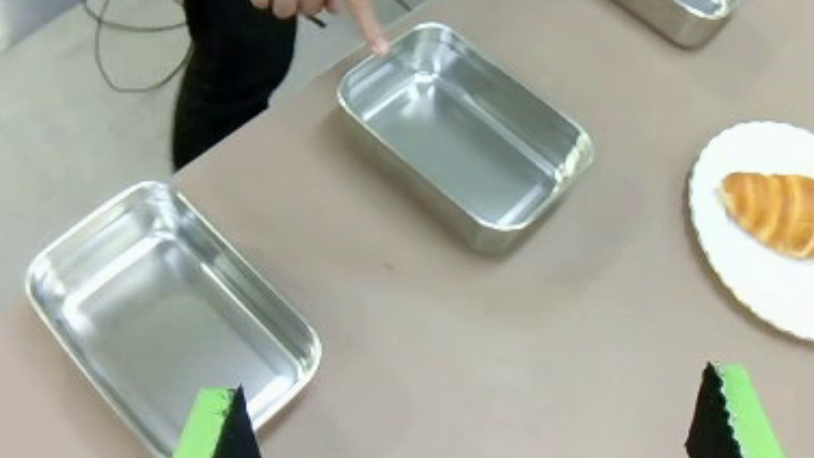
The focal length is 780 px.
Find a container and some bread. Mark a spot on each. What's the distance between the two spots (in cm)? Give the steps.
Container: at (467, 135), depth ≈ 64.2 cm
Bread: at (791, 214), depth ≈ 60.7 cm
Difference in the image plane ≈ 28.1 cm
Depth difference = 64.2 - 60.7 = 3.5 cm
Straight-line distance = √(difference in the image plane² + depth difference²) = √(28.1² + 3.5²) = 28.3 cm
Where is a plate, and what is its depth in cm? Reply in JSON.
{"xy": [804, 301], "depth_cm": 59.4}
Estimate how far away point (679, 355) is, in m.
0.57
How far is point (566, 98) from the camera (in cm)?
69.3
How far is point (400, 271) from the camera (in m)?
0.57
